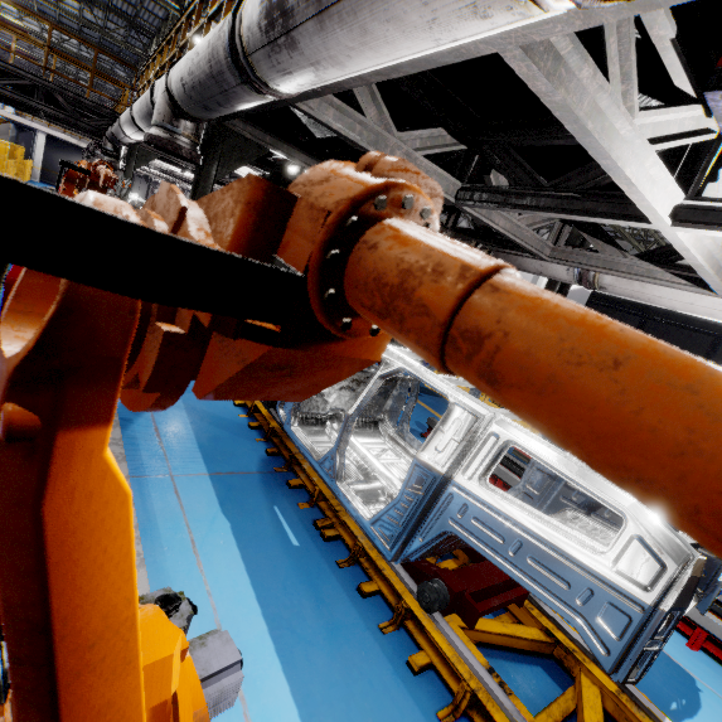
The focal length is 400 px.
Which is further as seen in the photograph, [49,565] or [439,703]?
[439,703]

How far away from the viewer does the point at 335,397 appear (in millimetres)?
5209

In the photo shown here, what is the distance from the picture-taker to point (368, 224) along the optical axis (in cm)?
57

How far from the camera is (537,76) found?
1.63 meters

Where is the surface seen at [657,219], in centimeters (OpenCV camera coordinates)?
(195, -93, 265)

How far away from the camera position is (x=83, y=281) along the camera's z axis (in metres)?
0.42

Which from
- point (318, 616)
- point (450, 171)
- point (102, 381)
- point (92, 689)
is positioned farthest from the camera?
point (450, 171)

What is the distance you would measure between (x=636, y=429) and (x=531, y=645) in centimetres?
384

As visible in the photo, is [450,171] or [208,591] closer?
[208,591]

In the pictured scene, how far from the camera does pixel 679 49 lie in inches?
80.1

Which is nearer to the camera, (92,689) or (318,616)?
(92,689)

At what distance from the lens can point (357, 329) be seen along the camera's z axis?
0.67 m

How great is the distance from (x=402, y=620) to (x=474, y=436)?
1570 millimetres

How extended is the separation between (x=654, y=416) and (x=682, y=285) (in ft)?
16.6

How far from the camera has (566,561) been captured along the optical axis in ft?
6.78

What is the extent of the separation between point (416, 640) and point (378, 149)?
3.97 metres

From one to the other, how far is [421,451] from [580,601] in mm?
1258

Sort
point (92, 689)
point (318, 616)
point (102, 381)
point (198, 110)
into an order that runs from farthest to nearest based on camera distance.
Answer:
point (198, 110), point (318, 616), point (92, 689), point (102, 381)

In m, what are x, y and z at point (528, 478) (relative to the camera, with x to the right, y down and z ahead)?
(1.70, 1.19, 4.08)

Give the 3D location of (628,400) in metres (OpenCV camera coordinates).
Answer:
(0.23, 0.03, 0.34)

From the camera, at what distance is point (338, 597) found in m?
3.17

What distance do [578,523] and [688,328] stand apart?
12.2 metres

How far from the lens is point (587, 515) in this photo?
11.9 ft
